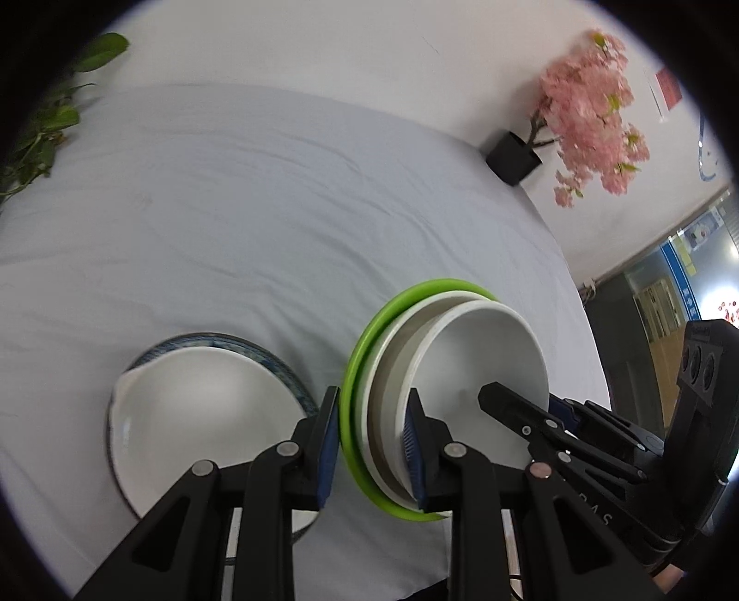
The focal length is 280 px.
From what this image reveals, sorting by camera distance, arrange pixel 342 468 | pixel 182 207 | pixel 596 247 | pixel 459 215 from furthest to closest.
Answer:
pixel 596 247 > pixel 459 215 > pixel 182 207 > pixel 342 468

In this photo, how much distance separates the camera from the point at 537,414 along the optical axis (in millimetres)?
130

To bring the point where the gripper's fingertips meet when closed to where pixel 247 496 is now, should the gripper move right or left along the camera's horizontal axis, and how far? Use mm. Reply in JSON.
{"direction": "left", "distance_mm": 30}

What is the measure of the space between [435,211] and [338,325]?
255 millimetres

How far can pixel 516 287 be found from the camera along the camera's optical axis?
0.410 m

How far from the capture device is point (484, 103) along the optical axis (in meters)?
0.491

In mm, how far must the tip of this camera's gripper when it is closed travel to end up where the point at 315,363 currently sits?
109

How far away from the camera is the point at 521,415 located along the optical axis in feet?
0.452

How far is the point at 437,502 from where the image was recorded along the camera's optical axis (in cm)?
6.6

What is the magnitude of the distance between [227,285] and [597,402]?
2.091 ft

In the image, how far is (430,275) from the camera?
33.2 cm

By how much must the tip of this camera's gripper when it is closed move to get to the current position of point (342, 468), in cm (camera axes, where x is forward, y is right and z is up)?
(7.2, -2.3, -8.4)

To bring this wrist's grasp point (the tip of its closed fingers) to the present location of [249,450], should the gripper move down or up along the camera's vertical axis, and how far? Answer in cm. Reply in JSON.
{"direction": "down", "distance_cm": 6.1}

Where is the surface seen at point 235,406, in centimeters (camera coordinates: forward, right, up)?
(18.7, -10.1, -6.5)

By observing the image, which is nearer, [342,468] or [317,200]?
[342,468]

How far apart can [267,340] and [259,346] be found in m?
0.017

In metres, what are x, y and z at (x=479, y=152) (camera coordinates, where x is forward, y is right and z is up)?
(0.631, 0.294, 0.447)

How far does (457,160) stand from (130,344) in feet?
2.124

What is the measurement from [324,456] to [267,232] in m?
0.238

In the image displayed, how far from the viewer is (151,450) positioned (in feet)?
0.471

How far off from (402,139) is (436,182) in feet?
0.419

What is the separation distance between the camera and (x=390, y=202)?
0.360 metres

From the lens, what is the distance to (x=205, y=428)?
171 mm

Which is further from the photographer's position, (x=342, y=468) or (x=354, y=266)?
(x=354, y=266)

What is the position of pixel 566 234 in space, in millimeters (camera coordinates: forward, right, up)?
(1062, 919, 398)

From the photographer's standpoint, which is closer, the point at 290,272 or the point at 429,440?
the point at 429,440

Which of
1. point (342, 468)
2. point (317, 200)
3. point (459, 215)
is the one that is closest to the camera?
point (342, 468)
